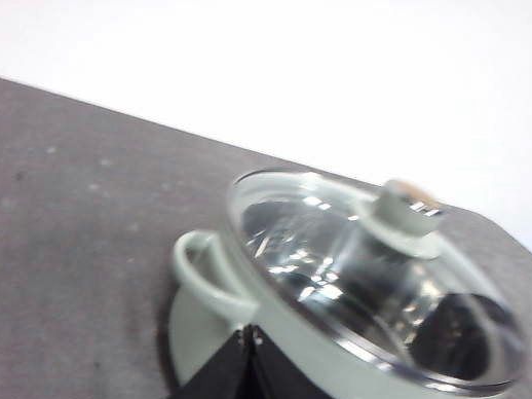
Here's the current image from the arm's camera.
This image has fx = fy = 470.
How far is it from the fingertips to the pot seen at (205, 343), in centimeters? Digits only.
17.3
